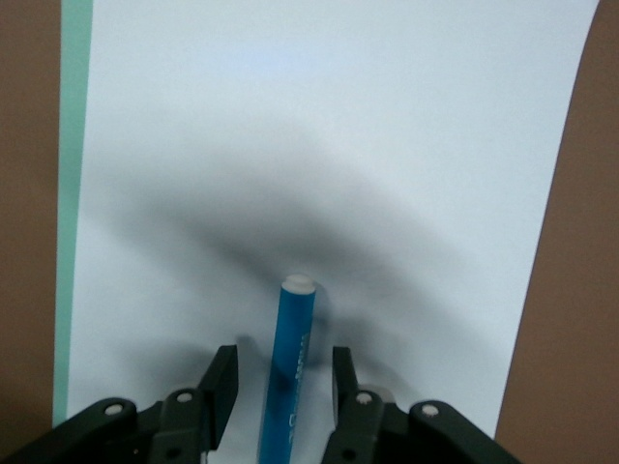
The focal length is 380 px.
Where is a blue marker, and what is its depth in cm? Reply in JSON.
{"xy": [289, 358], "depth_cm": 16.6}
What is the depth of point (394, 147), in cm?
16.7
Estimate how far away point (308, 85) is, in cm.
16.3
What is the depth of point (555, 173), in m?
0.17
